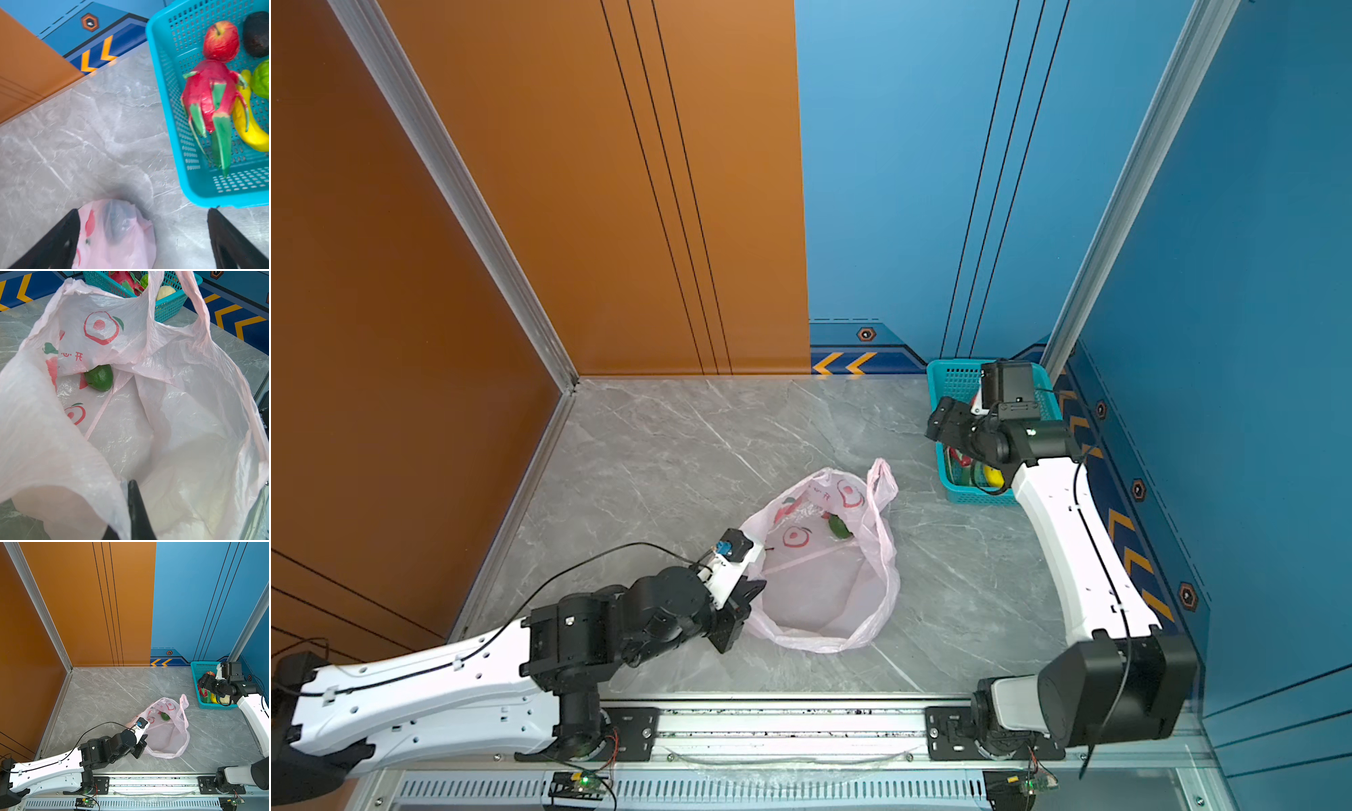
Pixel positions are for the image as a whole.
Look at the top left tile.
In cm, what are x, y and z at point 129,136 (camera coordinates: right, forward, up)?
(-1.3, 40.0, -0.3)

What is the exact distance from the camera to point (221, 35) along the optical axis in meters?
0.28

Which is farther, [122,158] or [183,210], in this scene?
[122,158]

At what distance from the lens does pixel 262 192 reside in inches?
7.04

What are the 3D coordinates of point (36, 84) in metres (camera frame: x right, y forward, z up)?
(-0.345, 0.552, 0.166)

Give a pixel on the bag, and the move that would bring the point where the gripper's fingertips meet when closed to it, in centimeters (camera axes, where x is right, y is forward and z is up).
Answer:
[114, 232], offset (-3.8, 17.6, -11.3)

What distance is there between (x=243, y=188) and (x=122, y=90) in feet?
1.17

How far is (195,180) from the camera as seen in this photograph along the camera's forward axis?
0.24 m

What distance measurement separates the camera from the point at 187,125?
1.003ft

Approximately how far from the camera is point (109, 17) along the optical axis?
384 mm

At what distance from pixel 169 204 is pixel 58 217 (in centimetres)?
32.5

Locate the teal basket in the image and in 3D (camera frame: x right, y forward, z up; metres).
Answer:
[174,121], at (0.067, 0.247, 0.021)

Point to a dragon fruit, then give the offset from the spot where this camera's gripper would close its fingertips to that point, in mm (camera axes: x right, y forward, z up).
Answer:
(208, 98), offset (115, 142, 104)

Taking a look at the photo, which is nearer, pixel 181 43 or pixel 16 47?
pixel 181 43

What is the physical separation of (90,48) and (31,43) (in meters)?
0.15

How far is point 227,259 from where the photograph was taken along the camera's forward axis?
0.249 feet

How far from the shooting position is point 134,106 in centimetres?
41.0

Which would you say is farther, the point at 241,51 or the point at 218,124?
the point at 241,51

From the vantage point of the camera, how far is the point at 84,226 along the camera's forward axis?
0.30 meters

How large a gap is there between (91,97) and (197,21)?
1.123 feet
